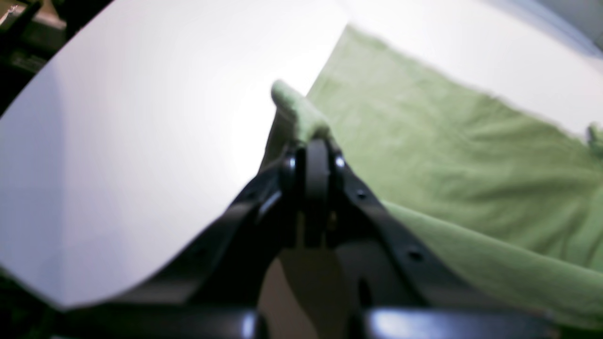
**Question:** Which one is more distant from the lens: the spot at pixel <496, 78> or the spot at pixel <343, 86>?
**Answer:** the spot at pixel <496, 78>

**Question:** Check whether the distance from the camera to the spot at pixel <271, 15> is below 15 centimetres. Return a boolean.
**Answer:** false

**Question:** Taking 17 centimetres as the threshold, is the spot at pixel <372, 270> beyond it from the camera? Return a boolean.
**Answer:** false

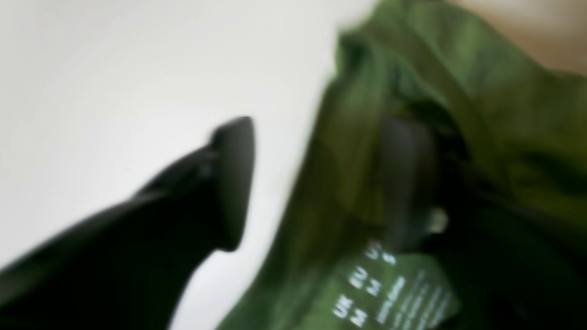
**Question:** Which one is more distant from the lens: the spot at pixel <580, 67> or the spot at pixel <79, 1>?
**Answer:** the spot at pixel <79, 1>

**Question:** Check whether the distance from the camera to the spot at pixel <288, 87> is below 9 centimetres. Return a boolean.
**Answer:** false

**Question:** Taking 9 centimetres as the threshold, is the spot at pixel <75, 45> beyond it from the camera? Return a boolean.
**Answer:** true

